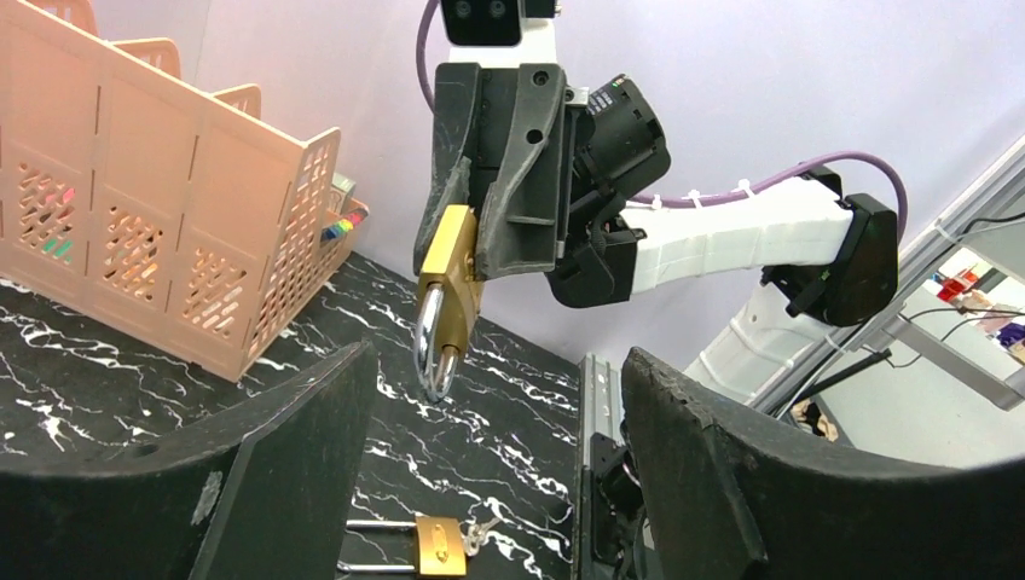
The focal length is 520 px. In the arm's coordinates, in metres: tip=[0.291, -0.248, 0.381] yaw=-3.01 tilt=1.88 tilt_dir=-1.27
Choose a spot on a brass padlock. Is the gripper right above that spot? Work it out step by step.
Brass padlock: at (439, 537)
Spot straight below the gripper: below the picture
Error right in the picture ≈ 0.107 m
Error up in the picture ≈ 0.190 m
Picture right, in the arm's axes = (cos(yaw), sin(yaw)) = (cos(-3.01), sin(-3.01)) = (-0.991, -0.131)
Picture up, in the arm's axes = (-sin(yaw), cos(yaw)) = (0.131, -0.991)
Move = error right × picture right + error up × picture up = 0.107 × (-0.991, -0.131) + 0.190 × (0.131, -0.991) = (-0.081, -0.202) m
New position = tip + move = (0.291, -0.248) + (-0.081, -0.202) = (0.210, -0.450) m
Distance to move = √((-0.081)² + (-0.202)²) = 0.218 m
Lined up (within 0.02 m)? 0.218 ≥ 0.02, so no
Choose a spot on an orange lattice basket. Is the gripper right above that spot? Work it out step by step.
Orange lattice basket: at (172, 204)
Spot straight below the gripper: below the picture
Error right in the picture ≈ -0.223 m
Error up in the picture ≈ 0.302 m
Picture right, in the arm's axes = (cos(yaw), sin(yaw)) = (cos(-3.01), sin(-3.01)) = (-0.991, -0.131)
Picture up, in the arm's axes = (-sin(yaw), cos(yaw)) = (0.131, -0.991)
Move = error right × picture right + error up × picture up = -0.223 × (-0.991, -0.131) + 0.302 × (0.131, -0.991) = (0.261, -0.270) m
New position = tip + move = (0.291, -0.248) + (0.261, -0.270) = (0.552, -0.518) m
Distance to move = √(0.261² + (-0.270)²) = 0.376 m
Lined up (within 0.02 m)? 0.376 ≥ 0.02, so no
